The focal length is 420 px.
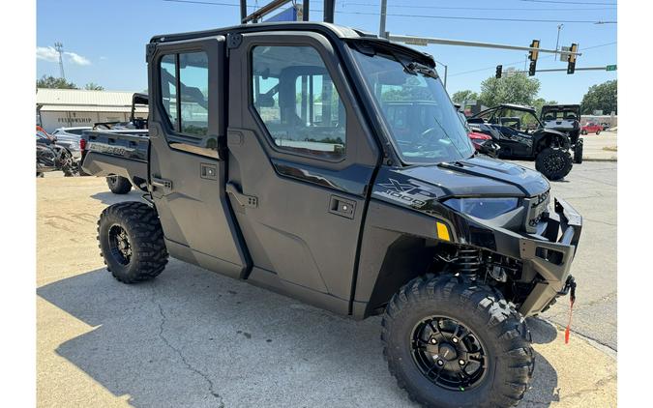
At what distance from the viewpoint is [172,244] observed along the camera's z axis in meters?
3.88

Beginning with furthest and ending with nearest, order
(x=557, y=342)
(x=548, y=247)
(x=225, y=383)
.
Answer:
(x=557, y=342) → (x=225, y=383) → (x=548, y=247)

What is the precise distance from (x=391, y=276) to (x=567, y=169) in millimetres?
12432

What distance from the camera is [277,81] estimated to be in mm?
2920

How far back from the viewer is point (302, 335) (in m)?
3.40

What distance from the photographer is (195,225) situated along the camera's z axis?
139 inches

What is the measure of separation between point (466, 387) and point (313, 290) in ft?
3.73

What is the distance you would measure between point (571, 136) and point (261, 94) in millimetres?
15615

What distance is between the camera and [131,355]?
305 centimetres

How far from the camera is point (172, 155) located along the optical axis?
3.57m

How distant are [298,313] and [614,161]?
21.1 meters

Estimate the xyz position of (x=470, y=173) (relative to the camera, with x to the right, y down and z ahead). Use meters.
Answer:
(0.90, -0.19, 2.58)

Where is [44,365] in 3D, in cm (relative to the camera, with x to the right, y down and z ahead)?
(-198, 114, 292)

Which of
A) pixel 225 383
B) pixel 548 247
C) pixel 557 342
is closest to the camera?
pixel 548 247

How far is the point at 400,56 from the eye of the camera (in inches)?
117

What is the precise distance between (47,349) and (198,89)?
228cm

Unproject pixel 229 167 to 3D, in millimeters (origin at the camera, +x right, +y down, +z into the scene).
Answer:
(-748, -281, 3213)

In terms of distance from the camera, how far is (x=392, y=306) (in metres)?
2.59

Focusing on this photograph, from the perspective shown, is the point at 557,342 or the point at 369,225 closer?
the point at 369,225

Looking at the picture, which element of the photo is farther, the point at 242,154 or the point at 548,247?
the point at 242,154

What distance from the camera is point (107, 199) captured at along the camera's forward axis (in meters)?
8.67

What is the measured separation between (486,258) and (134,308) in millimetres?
3055
